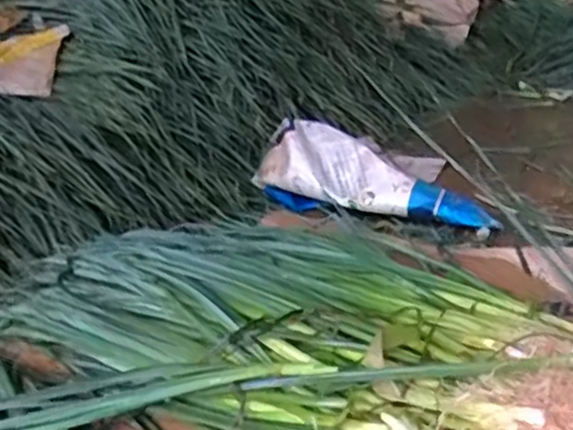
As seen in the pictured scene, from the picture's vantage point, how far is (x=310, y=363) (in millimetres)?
589

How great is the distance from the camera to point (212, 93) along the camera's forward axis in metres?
1.691

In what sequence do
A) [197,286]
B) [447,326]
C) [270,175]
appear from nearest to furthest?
1. [447,326]
2. [197,286]
3. [270,175]

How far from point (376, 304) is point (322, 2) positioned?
148.2 cm

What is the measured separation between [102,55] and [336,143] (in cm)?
55.7

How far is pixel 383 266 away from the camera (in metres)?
0.776

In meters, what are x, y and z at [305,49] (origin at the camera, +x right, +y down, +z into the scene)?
(0.052, -0.444, 1.950)

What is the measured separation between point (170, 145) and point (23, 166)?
333 mm

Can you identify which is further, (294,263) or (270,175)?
(270,175)

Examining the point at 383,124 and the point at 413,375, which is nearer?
the point at 413,375

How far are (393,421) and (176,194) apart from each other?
1197mm

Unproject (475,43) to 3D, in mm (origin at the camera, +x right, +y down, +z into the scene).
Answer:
(733, -665, 2782)

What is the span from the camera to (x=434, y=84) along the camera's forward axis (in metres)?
2.395

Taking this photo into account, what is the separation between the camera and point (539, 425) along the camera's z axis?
1.554 feet

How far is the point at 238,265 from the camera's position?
2.622 ft

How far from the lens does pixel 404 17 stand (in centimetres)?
268.5

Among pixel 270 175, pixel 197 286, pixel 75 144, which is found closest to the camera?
pixel 197 286

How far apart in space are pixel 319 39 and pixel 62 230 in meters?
0.934

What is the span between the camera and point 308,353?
2.021 feet

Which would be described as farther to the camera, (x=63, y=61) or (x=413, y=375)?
(x=63, y=61)

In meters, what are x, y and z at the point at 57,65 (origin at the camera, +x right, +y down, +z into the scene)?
(-0.489, -0.321, 1.583)

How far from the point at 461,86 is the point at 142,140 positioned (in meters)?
1.286

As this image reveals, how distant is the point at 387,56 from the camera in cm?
223.5
